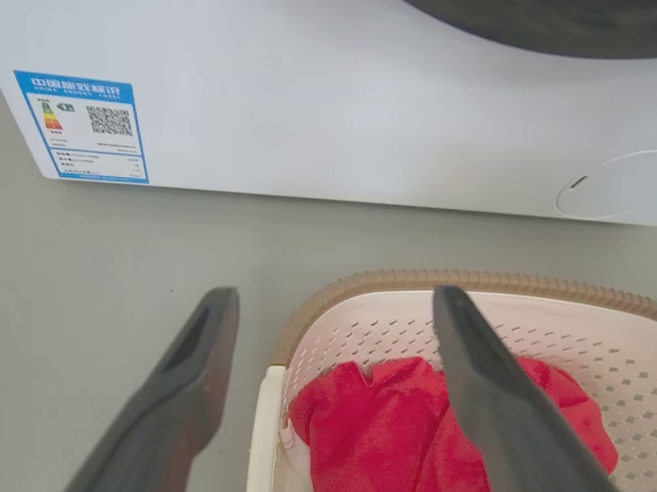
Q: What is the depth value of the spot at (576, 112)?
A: Roughly 34.7 cm.
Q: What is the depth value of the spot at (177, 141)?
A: It's about 36.2 cm away.
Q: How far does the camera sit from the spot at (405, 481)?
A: I'd say 34.9 cm.
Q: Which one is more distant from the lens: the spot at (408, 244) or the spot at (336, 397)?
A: Looks like the spot at (408, 244).
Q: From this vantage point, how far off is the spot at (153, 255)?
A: I'd estimate 43.6 cm.
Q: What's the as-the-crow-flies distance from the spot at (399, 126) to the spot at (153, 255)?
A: Looks like 24.4 cm.
